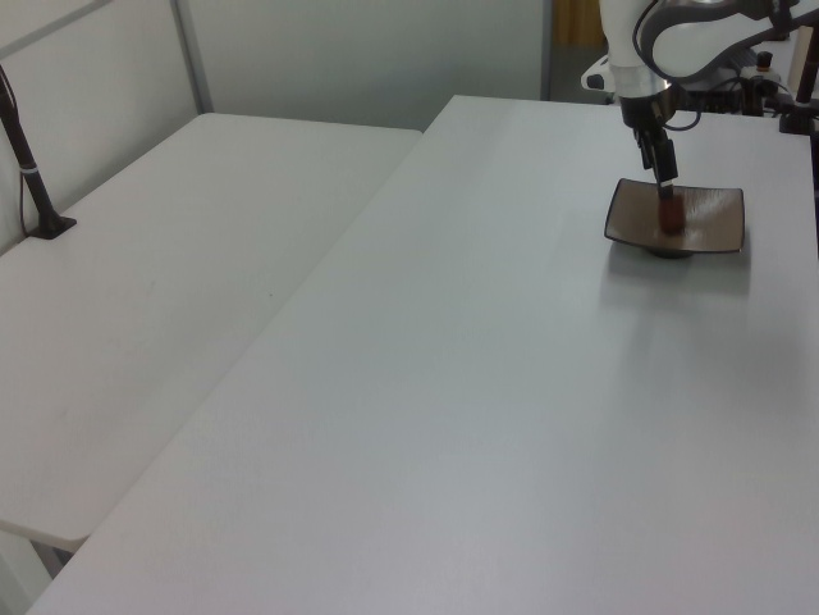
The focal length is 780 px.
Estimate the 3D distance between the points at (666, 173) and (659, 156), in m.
0.03
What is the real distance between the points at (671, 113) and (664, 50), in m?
0.20
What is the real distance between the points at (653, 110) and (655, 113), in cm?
0.7
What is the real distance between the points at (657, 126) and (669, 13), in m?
0.22
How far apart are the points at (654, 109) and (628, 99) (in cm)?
4.1
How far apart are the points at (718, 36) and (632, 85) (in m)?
0.18
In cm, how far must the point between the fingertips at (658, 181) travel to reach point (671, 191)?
5.8
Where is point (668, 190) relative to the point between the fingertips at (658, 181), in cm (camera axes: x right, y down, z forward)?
-0.2, 2.2, -5.4
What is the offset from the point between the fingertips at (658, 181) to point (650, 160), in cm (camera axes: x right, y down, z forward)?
-3.3, -1.9, -6.8
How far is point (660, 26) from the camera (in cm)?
93.6
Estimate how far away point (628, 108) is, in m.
1.12
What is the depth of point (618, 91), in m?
1.11
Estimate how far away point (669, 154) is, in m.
1.12
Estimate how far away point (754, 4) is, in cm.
88.0
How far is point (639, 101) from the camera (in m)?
1.11
